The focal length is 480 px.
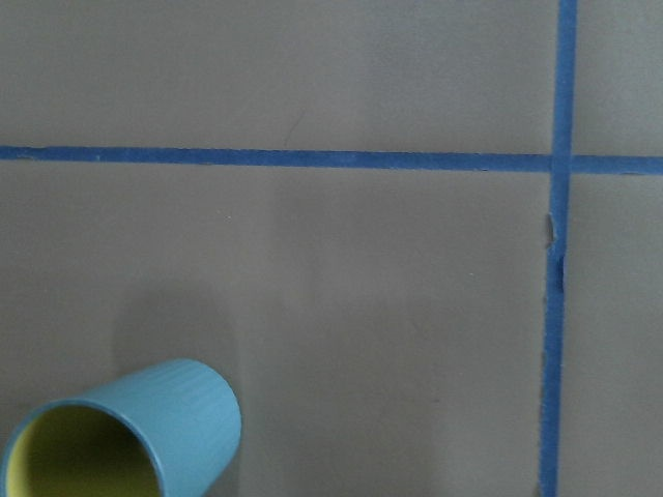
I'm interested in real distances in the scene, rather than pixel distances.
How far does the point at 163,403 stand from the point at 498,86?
25.1 cm

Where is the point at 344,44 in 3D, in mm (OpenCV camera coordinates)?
(7, -124, 293)

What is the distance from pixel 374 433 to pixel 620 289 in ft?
0.529

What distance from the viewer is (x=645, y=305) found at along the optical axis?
26.1cm

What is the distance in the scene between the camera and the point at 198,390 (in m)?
0.271

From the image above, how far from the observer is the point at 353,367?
0.289 m

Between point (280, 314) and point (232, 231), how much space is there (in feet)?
0.198

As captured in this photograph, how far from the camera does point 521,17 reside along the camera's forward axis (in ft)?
0.903

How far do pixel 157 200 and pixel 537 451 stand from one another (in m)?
0.275

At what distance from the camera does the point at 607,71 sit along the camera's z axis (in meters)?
0.266

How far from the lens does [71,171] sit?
0.323 m

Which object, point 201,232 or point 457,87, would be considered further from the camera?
point 201,232

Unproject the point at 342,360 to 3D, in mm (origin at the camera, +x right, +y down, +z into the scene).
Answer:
(6, 69, 290)

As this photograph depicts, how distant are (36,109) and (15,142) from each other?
28 mm

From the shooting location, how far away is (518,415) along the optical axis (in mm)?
272

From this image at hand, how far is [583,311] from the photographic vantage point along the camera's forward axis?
0.875 ft

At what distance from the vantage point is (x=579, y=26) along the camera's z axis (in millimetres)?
270

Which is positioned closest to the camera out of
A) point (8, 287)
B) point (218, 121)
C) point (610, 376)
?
point (610, 376)

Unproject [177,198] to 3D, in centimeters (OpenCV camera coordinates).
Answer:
(-10.0, -3.1, 31.0)

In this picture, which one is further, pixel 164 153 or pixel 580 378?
pixel 164 153

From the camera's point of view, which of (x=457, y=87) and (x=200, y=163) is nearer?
(x=457, y=87)

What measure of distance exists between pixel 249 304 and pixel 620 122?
23.9 centimetres

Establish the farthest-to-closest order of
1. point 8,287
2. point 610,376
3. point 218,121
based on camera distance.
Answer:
point 8,287, point 218,121, point 610,376
